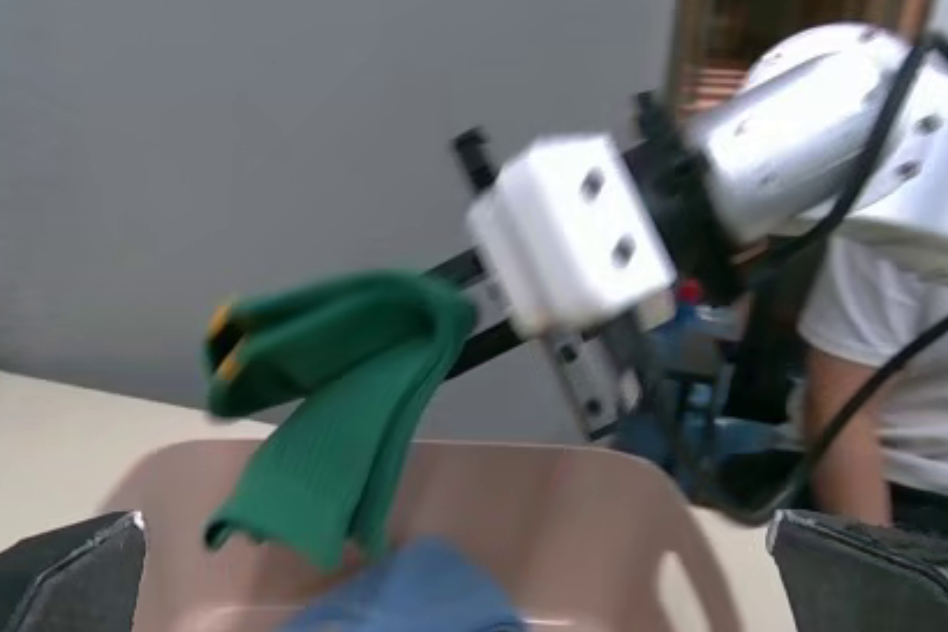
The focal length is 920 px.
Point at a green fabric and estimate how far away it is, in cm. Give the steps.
Location: (361, 348)
Opposite edges: (339, 278), (339, 563)
Apparent size = 563 - 278 = 285 px
Actual size ≈ 9.8 cm
Distance = focal length · actual size / apparent size = 920 · 9.8 / 285 = 31.6 cm
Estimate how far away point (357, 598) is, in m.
0.389
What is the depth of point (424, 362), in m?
0.304
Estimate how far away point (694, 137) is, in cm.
28.3
